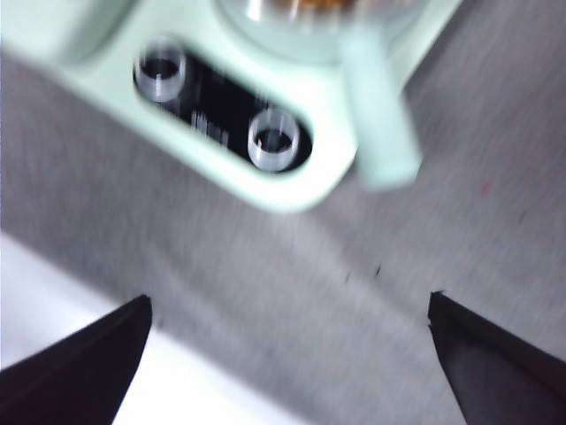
- the small steamer seen at <376, 110> target offset from the jaw tips: Right 0.044 meters, then up 0.046 meters, then forward 0.109 meters.
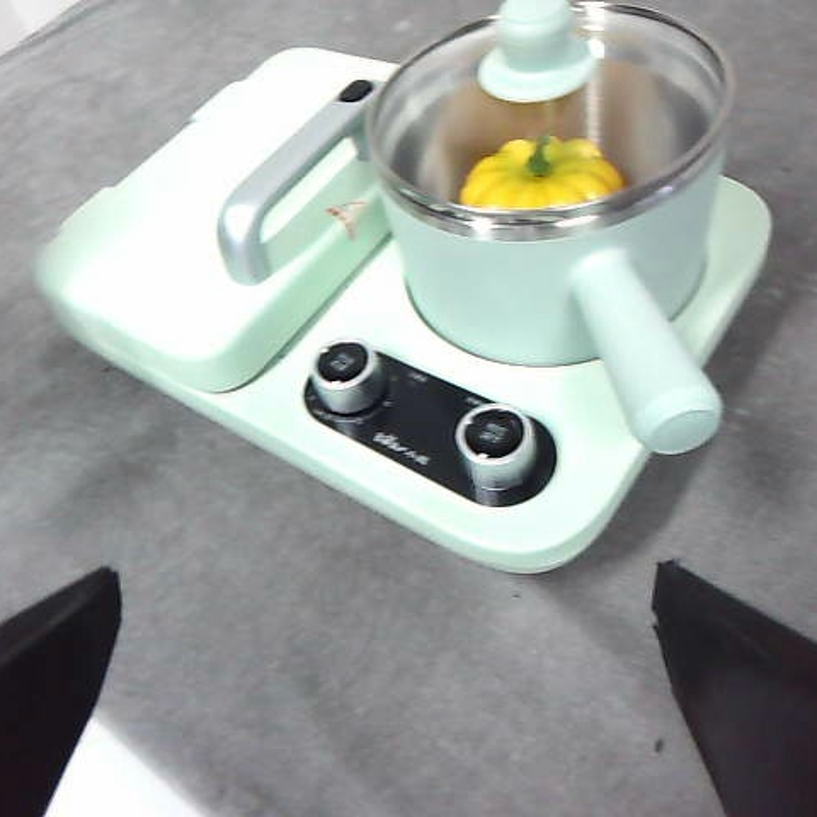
- the lid seen at <552, 50> target offset from the jaw tips: Right 0.067 meters, then up 0.094 meters, then forward 0.241 meters.
